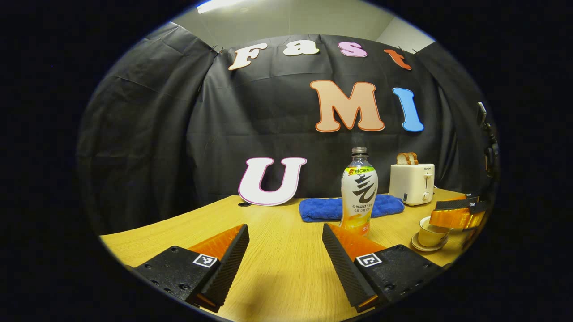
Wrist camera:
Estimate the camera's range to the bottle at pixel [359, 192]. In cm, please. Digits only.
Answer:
20.0
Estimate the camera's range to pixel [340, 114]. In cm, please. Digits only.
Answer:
67.9
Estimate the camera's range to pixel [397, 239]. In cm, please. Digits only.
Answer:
18.5
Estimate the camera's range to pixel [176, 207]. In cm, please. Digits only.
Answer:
57.0
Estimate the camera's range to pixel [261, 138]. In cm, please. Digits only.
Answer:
77.4
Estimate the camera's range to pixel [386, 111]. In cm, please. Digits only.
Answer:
63.1
